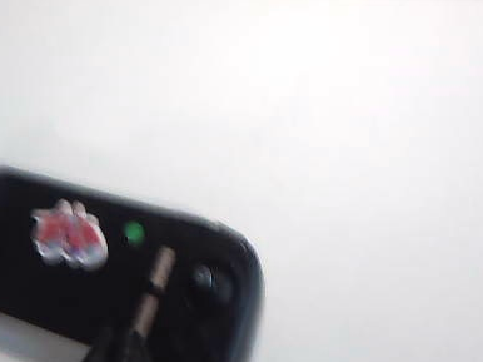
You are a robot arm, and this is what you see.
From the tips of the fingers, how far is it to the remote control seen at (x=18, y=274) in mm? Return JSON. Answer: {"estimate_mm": 245}
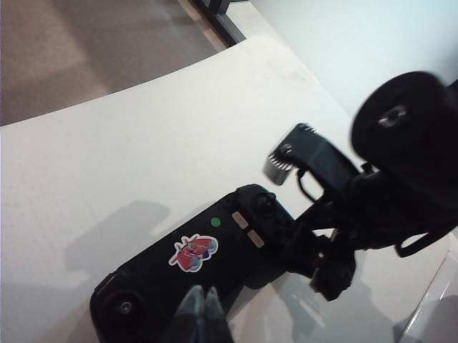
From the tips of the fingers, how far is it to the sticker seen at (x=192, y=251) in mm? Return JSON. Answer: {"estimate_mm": 231}
